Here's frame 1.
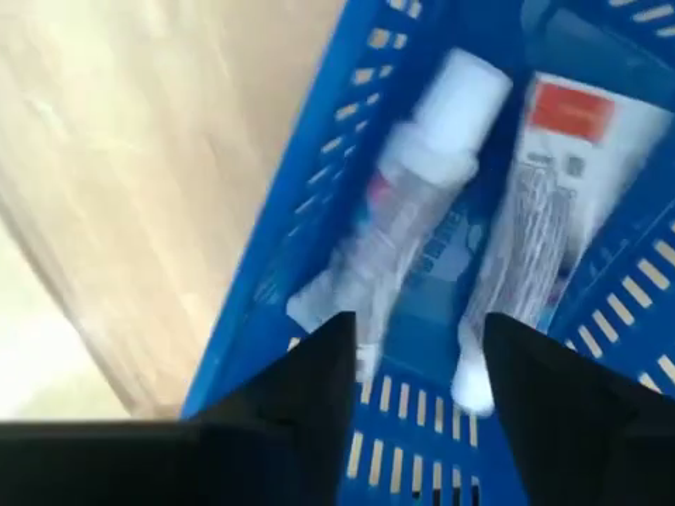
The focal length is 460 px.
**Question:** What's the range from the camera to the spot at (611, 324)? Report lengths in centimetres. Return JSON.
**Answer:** {"result_cm": 12.8}

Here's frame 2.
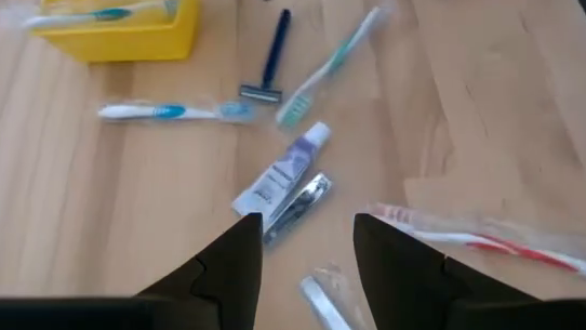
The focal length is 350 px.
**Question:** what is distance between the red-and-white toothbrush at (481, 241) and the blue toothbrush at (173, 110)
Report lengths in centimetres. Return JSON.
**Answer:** {"result_cm": 27.8}

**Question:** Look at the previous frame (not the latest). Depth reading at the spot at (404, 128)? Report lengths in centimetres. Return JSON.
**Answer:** {"result_cm": 12.0}

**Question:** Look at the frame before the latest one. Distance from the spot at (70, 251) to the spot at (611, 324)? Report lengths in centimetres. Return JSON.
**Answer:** {"result_cm": 17.5}

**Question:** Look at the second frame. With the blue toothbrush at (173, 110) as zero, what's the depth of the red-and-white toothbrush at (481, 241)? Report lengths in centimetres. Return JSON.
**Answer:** {"result_cm": -6.4}

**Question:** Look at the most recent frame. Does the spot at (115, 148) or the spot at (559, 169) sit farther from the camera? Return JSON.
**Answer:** {"result": "spot at (115, 148)"}

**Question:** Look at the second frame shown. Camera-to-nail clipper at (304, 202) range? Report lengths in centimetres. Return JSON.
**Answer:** {"result_cm": 27.8}

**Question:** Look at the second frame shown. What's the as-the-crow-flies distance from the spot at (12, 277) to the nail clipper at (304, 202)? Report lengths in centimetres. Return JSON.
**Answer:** {"result_cm": 25.6}

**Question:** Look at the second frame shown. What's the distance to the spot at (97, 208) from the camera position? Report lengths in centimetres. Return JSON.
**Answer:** {"result_cm": 30.1}

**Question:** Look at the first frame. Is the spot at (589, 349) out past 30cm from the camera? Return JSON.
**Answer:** {"result": false}

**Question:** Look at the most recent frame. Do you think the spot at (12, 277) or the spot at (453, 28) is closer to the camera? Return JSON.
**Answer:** {"result": "spot at (12, 277)"}

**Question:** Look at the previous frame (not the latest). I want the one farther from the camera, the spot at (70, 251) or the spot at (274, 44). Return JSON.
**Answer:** {"result": "spot at (70, 251)"}

